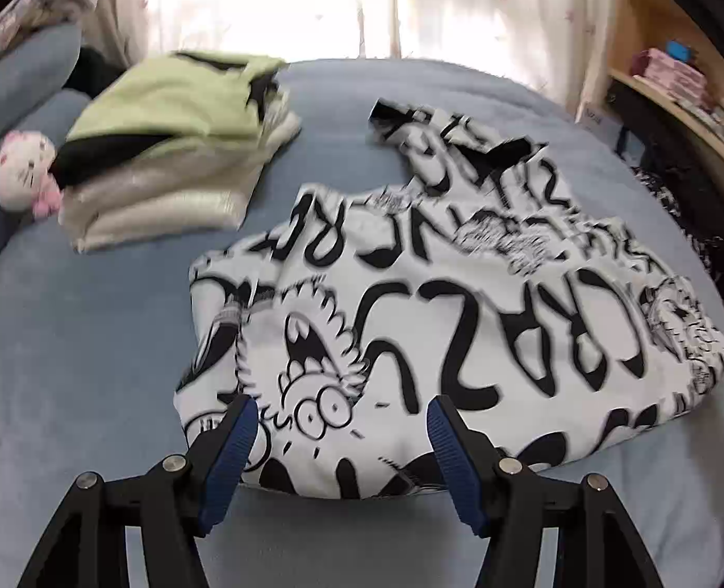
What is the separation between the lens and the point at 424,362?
0.209 meters

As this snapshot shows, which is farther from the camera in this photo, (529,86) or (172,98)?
(529,86)

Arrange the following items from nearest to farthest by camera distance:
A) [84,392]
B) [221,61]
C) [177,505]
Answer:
[177,505]
[84,392]
[221,61]

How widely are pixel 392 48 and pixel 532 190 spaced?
3.046 ft

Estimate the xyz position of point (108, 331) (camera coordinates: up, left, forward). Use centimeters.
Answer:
(-2.9, 23.1, 22.5)

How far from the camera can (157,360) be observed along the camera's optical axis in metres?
0.212

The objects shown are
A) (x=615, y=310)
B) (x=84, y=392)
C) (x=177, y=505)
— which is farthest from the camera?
(x=615, y=310)

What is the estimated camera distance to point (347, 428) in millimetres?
172

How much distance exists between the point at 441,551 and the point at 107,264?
397 mm

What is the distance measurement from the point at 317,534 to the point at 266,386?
3.68 inches

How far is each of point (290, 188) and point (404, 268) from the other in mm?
175

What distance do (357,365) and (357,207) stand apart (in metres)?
0.173

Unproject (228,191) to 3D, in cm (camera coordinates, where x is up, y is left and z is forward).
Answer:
(10.8, 13.4, 29.6)

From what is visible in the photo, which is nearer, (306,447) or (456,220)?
(306,447)

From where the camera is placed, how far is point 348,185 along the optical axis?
350 mm

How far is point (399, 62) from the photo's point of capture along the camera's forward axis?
0.825 m

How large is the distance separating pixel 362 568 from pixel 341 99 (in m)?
0.679

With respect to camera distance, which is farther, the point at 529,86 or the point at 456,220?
the point at 529,86

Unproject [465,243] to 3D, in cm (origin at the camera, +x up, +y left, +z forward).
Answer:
(4.8, -9.6, 28.6)

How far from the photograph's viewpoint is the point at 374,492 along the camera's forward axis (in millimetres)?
147

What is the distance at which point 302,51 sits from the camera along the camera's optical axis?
89.0 cm

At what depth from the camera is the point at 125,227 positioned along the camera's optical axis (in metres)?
0.249

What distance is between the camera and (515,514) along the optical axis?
5.4cm
